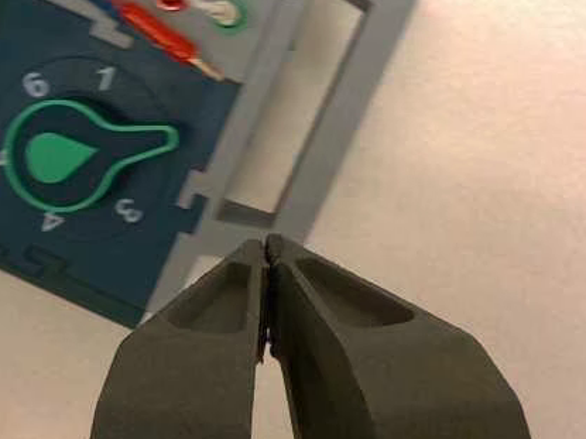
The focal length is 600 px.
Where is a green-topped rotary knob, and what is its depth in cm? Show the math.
Position in the image: (61, 158)
Edge pixels: (73, 210), (98, 114)
Apparent size = sqrt((98 - 73)**2 + (210 - 114)**2) = 99 px
Physical size ~ 3.6 cm
Depth = focal length * physical size / apparent size = 600 * 3.6 / 99 = 21.8 cm
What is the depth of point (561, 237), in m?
0.302
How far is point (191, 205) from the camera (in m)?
0.231
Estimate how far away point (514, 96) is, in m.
0.296
